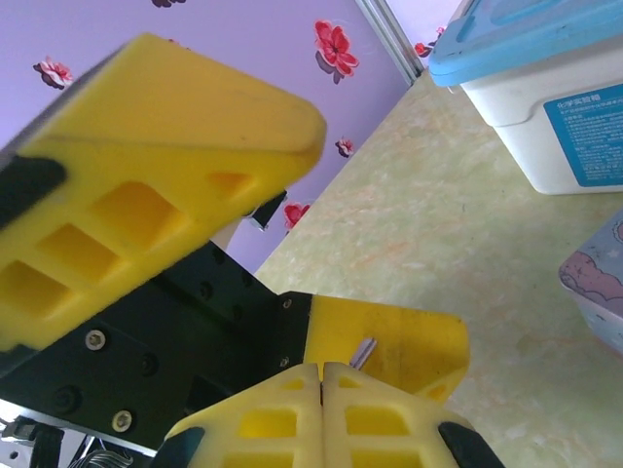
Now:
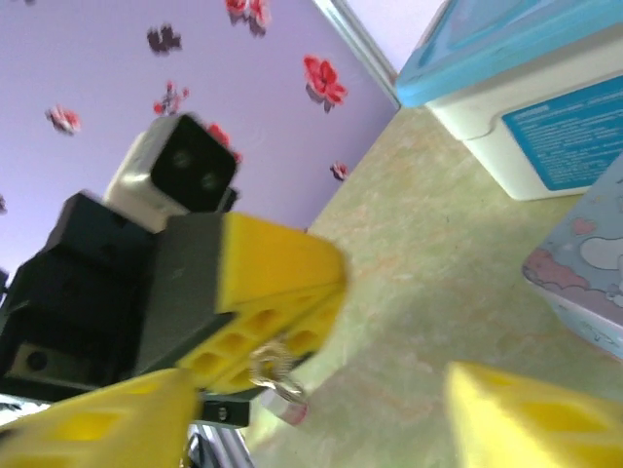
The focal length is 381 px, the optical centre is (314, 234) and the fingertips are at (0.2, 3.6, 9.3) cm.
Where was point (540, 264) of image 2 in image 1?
[581, 270]
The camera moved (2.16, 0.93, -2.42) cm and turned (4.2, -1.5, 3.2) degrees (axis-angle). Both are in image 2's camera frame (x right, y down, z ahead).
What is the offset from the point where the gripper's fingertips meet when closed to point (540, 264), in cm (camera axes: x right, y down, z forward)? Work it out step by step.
In image 1: (581, 270)
Lens distortion: small
With the camera's turn undone = (581, 270) rotated by (-4.2, 1.5, -3.2) degrees = (601, 284)
Disparity in x = 601 − 540 = 61 px
Pixels from centre = 601 − 314 = 287 px
Depth = (focal length × move right − pixels from centre × move ahead) / disparity = (381 × 2.16 − 287 × (-2.42)) / 61 = (822.96 − (-694.54)) / 61 = 1517.5 / 61 = 24.9 cm
Right of the camera ≈ 15.0 cm
Down from the camera ≈ 2.0 cm
From the fingertips = (right, down, depth) − fingertips = (15.0, 2.0, 24.9) − (0.2, 3.6, 9.3) = (14.8, -1.6, 15.6) cm
Between the fingers? no
